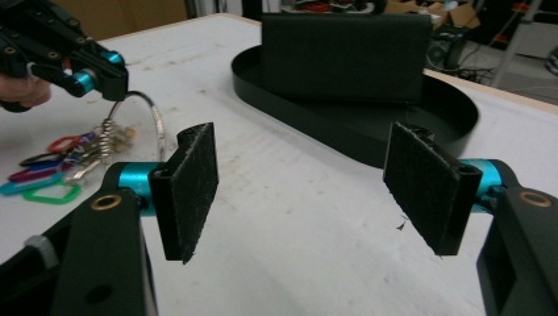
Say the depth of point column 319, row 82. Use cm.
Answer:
33.3 cm
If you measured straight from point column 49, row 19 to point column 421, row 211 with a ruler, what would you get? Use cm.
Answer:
28.4 cm
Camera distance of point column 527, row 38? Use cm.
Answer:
135.8 cm
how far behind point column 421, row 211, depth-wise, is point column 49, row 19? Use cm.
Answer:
12.7 cm
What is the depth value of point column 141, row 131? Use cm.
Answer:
30.4 cm
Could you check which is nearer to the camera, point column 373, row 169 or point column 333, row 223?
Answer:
Point column 333, row 223
